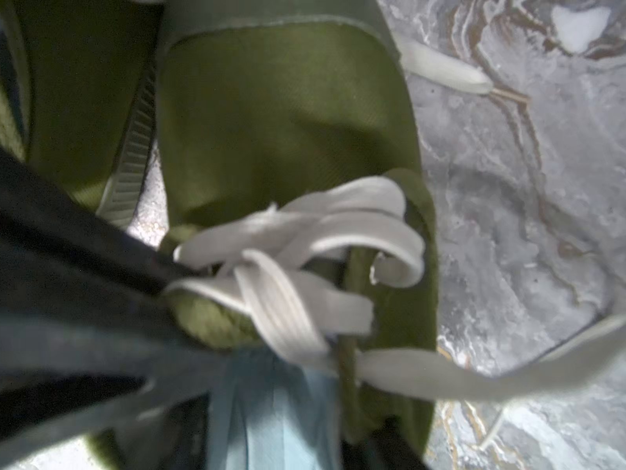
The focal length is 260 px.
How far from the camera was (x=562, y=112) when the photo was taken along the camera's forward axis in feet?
0.447

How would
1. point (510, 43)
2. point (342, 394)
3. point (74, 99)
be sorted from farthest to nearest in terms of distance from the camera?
point (510, 43), point (74, 99), point (342, 394)

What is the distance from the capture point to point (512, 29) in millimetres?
133

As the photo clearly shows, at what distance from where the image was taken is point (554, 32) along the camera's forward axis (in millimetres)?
133

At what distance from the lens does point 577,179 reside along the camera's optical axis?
13.8 centimetres

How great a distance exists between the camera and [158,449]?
0.057 meters

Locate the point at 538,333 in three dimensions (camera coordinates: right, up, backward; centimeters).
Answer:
(10.7, -4.4, -14.4)

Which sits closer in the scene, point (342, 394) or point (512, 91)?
point (342, 394)

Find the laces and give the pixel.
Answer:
(285, 313)

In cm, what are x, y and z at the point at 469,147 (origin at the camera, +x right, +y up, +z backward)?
(7.4, 4.0, -13.7)

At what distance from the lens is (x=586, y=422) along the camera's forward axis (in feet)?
0.485

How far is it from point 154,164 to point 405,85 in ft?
0.452

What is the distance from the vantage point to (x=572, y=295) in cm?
14.3

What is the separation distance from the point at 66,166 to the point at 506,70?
0.199m

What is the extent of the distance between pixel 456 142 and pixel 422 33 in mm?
51

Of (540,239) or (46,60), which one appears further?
(540,239)

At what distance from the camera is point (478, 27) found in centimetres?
13.3

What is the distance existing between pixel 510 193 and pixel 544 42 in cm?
6.4
